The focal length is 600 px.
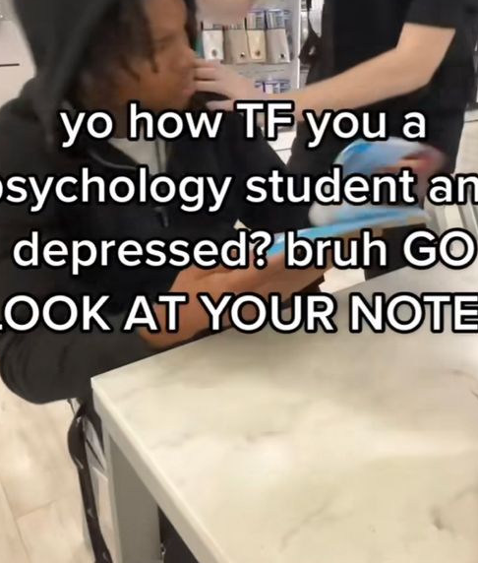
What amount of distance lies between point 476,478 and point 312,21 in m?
0.47

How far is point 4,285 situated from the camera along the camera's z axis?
0.63 meters

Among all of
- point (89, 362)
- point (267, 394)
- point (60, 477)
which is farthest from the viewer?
point (60, 477)

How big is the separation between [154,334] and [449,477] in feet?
0.93

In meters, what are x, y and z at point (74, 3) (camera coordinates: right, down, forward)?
(-0.14, -0.23, 0.49)

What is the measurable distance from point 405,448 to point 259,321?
0.19 meters

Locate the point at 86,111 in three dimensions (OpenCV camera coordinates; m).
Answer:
(-0.16, -0.17, 0.60)

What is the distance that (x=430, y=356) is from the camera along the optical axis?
557 millimetres

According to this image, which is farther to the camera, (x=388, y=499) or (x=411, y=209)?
(x=411, y=209)

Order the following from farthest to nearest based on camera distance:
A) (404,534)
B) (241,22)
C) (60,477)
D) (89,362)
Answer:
(60,477) → (241,22) → (89,362) → (404,534)

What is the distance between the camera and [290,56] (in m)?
0.73

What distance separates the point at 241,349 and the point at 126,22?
1.02 feet

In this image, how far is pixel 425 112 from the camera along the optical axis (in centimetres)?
62

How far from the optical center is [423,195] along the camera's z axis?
65cm

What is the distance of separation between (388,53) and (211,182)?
330 mm

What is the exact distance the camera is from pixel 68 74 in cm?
53

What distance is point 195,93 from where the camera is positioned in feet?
1.99

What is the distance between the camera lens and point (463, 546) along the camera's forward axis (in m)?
0.38

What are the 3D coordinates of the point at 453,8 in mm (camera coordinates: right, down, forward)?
(194, -246, 521)

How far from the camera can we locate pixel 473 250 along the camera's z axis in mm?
734

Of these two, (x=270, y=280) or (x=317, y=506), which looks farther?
(x=270, y=280)

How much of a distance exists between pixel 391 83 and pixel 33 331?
17.6 inches
